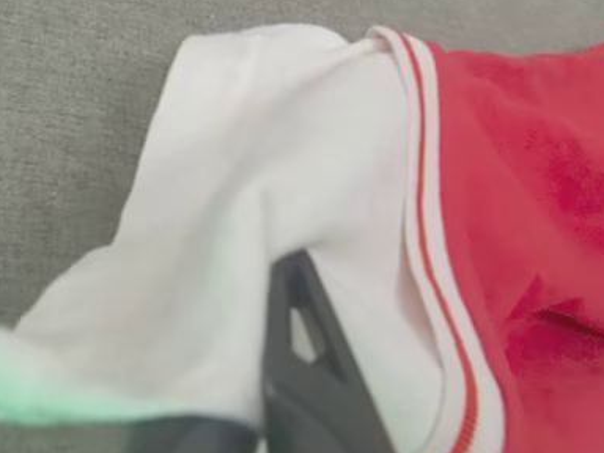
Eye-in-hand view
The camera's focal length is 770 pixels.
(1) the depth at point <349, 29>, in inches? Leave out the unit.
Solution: 9.9
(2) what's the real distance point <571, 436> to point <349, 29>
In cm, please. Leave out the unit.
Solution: 13.8
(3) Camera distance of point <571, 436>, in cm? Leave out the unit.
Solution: 21.4
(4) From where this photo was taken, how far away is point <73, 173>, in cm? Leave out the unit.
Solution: 17.8
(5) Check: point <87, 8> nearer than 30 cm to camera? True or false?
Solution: true
